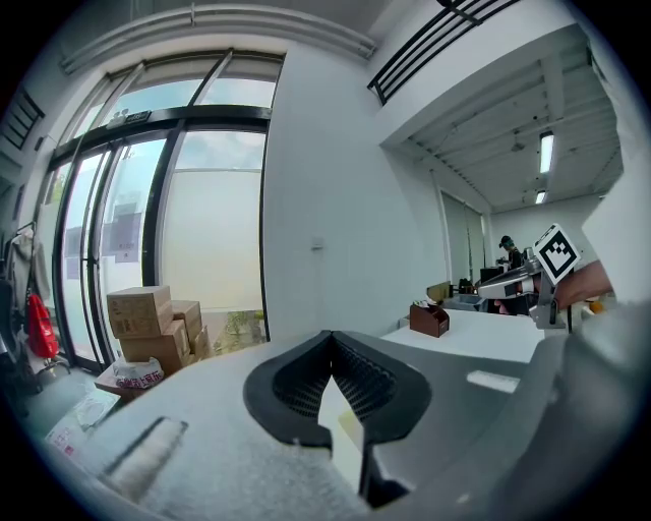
1. Tell me if the brown box at (428, 317) is nearer to the camera than 0.4 meters.
a. No
b. Yes
a
2. Give me the range from the camera to point (391, 199).
a. 1.45 meters
b. 2.74 meters
a
3. Estimate depth: point (418, 159).
a. 1.71 meters
b. 3.70 meters
a
4. Between point (237, 241) and point (471, 259), which is nearer the lens?
a. point (237, 241)
b. point (471, 259)
a
5. Range to point (408, 180)?
a. 0.76 meters
b. 1.61 meters
b
6. How far is the brown box at (428, 317) located from point (341, 120)?
a. 1.14 meters
b. 1.82 meters
b
